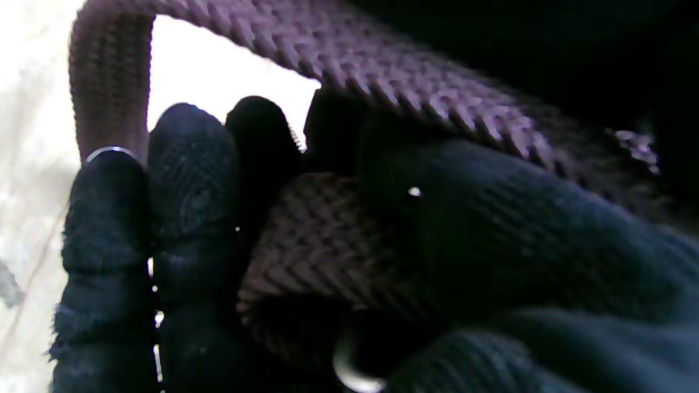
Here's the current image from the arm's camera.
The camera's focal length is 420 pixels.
Is the belt at pixel (280,21) nearer than 3.8 centimeters to the camera or not? (yes/no)
Answer: No
Is pixel (224,198) farther from the camera than pixel (578,199), or is it the other way around?
Answer: pixel (224,198)
Tell me how far it is between pixel (578,199) and the belt at pixel (280,21). Measure in cm. Round it.
Answer: 6
Guess how far pixel (371,288) is from the lens. Measure in cm. Round it.
Answer: 7
